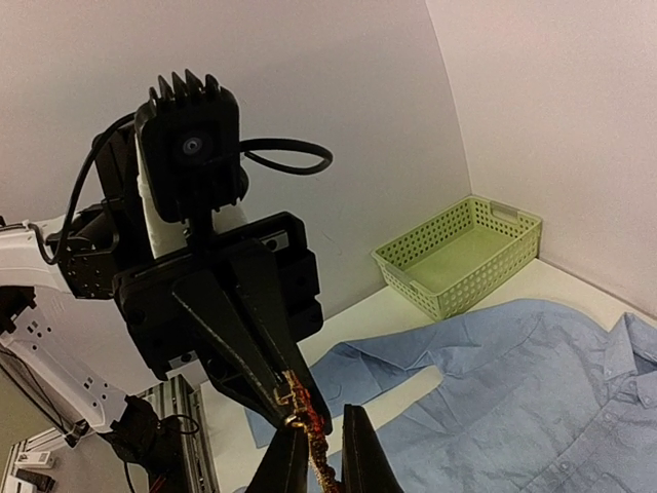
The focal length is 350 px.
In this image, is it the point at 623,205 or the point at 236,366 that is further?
the point at 623,205

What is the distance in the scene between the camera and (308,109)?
565 mm

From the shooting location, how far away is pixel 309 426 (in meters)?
0.098

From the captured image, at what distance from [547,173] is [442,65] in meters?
0.304

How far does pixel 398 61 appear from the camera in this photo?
1.951ft

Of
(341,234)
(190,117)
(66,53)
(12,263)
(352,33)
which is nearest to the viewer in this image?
(190,117)

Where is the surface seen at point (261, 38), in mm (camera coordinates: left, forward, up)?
(97, 495, 335)

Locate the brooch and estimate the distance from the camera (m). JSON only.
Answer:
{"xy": [320, 447], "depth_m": 0.095}

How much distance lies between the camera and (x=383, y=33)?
565mm

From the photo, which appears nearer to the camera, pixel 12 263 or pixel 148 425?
pixel 12 263

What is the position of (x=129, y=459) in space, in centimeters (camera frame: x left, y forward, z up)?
(28.7, 40.9, -31.8)

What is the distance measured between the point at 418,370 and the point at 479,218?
1.365 ft

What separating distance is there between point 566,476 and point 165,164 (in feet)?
1.574

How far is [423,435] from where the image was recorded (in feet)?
1.353

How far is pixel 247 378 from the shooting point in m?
0.118

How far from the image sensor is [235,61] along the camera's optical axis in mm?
495

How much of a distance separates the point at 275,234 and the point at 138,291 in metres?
0.075

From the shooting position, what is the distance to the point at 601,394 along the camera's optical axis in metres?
0.339
